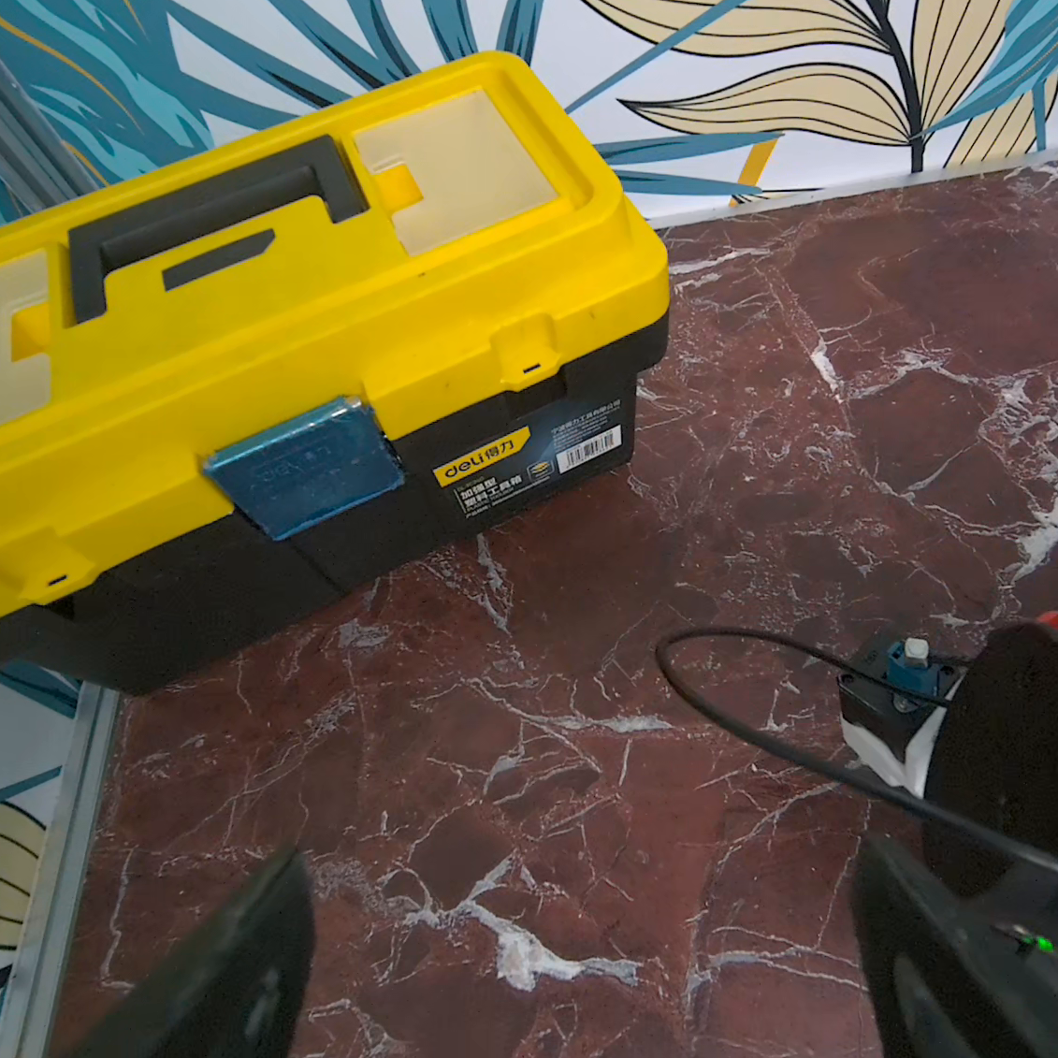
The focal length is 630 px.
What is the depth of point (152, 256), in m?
0.29
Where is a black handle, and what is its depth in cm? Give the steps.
Pixel: (300, 172)
Opposite edges: (70, 278), (350, 169)
Apparent span = sqrt((350 - 70)**2 + (278 - 169)**2) = 300 px
True span ~ 12.8 cm
Depth = focal length * true span / apparent span = 630 * 12.8 / 300 = 26.9 cm
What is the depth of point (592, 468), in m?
0.39
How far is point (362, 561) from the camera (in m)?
0.36
